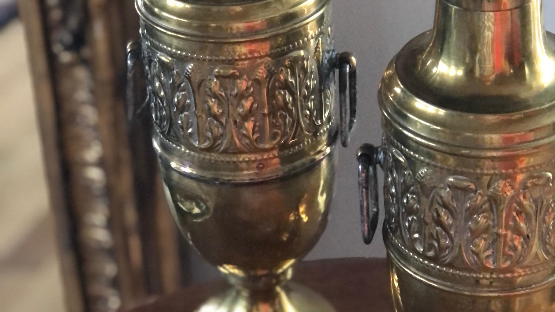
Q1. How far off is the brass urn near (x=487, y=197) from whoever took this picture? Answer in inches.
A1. The distance between the lens and the brass urn near (x=487, y=197) is 28.9 in.

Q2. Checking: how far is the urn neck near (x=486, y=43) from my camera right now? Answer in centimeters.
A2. From where the picture was taken, the urn neck near (x=486, y=43) is about 73.3 cm away.

